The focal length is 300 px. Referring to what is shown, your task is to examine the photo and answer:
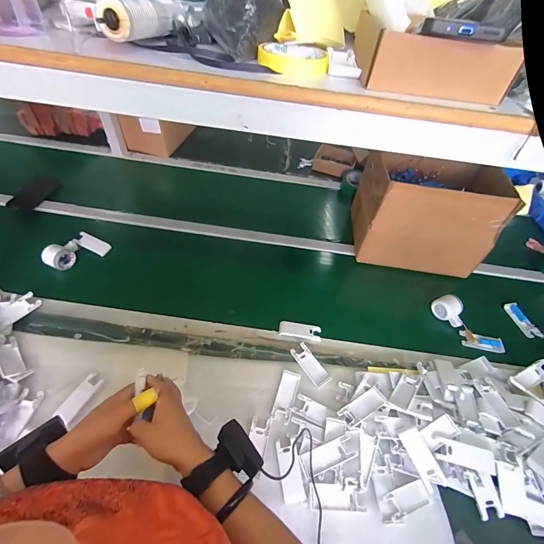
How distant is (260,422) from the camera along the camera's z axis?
0.599 meters

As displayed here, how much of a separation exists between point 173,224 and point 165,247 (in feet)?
0.316

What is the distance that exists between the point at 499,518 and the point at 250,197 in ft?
3.417

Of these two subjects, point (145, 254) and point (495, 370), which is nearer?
point (495, 370)

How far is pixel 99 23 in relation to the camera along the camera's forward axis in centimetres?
30.7

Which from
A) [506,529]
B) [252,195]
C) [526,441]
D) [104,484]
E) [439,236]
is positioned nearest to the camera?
[104,484]

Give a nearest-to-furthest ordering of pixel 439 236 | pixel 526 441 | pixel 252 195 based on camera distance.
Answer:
pixel 526 441 → pixel 439 236 → pixel 252 195

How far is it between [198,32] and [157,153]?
0.845 meters

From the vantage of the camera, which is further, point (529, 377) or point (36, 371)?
point (529, 377)

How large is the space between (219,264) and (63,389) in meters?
0.475

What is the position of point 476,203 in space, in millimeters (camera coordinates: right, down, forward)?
(512, -172, 745)

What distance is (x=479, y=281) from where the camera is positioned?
2.968 feet

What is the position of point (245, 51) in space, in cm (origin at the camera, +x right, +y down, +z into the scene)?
(-3.3, -27.5, 36.9)

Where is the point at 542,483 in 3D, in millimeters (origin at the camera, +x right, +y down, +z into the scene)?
(488, 380, 535)

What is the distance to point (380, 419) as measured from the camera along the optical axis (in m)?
0.586

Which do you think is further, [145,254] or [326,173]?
[326,173]

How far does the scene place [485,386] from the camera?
0.639 m

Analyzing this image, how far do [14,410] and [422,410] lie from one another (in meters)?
0.796

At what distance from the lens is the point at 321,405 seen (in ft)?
2.044

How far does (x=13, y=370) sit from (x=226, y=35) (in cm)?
71.6

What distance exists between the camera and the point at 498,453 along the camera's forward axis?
55.1 cm

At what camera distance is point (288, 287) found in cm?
89.3

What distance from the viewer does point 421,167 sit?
0.914 m
